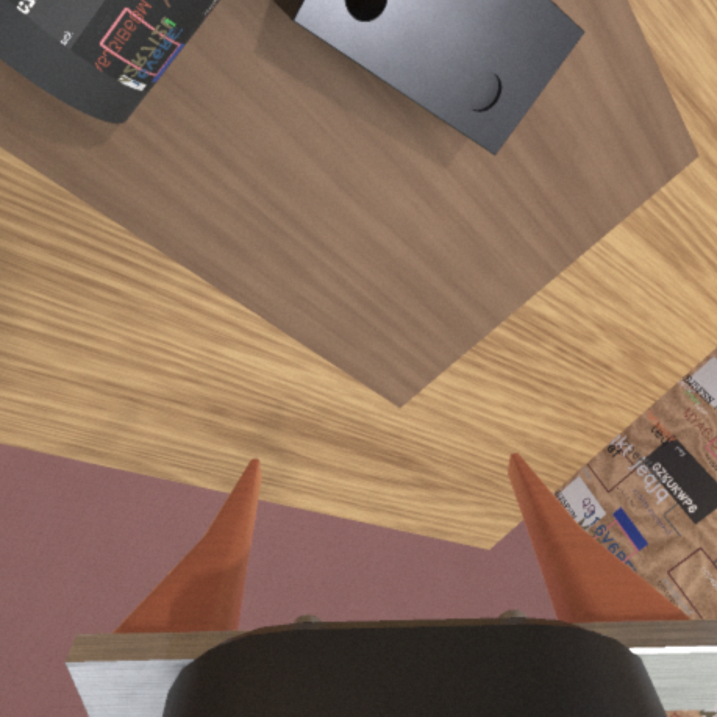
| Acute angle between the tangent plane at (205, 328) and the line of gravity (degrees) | 90 degrees |
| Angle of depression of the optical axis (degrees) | 47 degrees |
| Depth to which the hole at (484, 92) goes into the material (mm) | 3 millimetres |
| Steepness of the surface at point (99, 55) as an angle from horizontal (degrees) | 21 degrees |
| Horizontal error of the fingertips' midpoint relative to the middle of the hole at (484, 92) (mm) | 98 millimetres |
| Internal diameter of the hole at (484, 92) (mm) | 16 millimetres |
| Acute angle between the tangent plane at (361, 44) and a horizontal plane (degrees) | 0 degrees |
